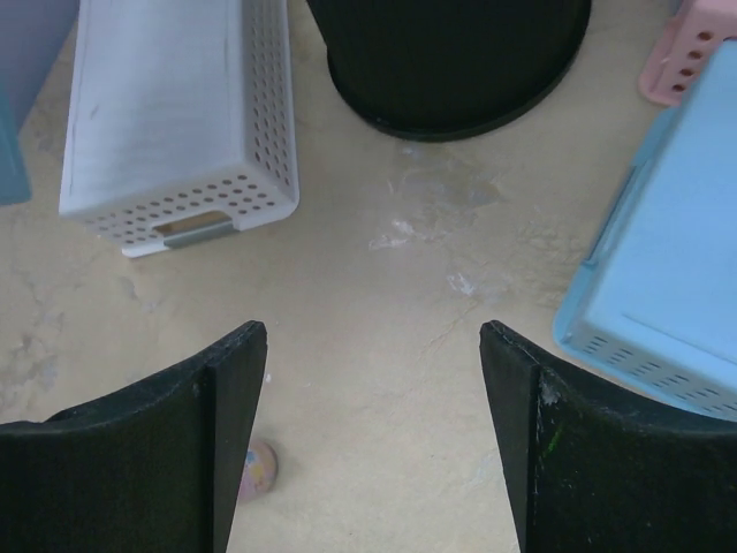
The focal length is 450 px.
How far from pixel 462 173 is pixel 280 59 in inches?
8.75

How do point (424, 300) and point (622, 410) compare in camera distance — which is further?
point (424, 300)

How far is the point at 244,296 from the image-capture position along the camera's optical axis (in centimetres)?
41.6

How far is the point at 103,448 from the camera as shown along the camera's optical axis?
6.2cm

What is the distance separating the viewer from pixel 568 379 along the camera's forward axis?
0.094 meters

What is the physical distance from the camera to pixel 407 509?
1.080ft

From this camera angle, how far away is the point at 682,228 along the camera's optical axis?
0.789 feet

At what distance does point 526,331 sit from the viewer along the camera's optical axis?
33.4 centimetres

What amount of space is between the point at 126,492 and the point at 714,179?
294 mm

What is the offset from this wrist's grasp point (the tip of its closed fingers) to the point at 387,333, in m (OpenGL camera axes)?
(0.010, -0.025, -0.217)

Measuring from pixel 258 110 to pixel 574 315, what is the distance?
30.0 cm

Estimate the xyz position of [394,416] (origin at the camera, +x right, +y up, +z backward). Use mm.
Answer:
(14, -103, -348)

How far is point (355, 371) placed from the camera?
36.7 cm

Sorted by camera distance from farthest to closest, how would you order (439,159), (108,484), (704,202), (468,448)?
(439,159)
(468,448)
(704,202)
(108,484)

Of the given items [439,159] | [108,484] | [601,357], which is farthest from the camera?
[439,159]

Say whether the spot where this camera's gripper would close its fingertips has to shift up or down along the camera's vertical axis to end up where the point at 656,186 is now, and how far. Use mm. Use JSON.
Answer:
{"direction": "up", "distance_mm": 70}

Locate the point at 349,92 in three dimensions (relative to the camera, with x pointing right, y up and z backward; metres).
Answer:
(-0.024, 0.169, -0.402)

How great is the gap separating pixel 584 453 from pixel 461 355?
271 mm

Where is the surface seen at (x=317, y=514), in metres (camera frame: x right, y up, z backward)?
(-0.046, -0.179, -0.348)

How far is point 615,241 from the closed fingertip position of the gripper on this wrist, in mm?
181

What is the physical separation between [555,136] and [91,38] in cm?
45.5

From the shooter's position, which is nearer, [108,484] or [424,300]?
[108,484]

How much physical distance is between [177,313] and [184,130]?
0.561 feet

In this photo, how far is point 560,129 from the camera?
364mm

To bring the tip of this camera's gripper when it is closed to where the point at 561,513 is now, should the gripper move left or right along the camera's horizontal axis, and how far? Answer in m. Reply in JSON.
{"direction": "right", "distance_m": 0.037}

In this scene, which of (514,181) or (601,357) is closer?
(601,357)

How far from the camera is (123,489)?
0.219 ft
